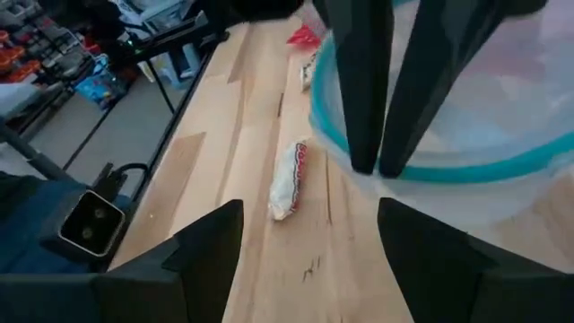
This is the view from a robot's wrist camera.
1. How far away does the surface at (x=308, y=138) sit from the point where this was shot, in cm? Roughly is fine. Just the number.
25
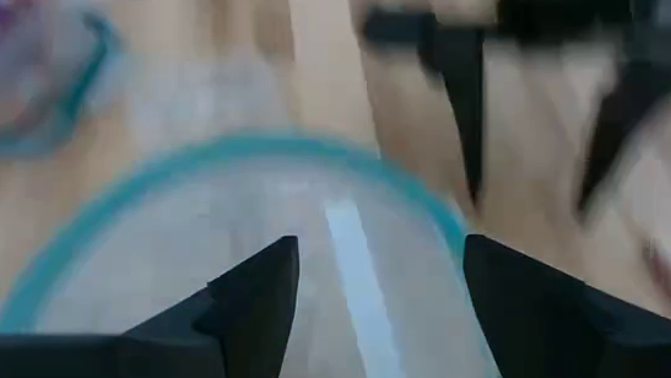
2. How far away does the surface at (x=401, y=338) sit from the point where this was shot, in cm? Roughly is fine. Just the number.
20
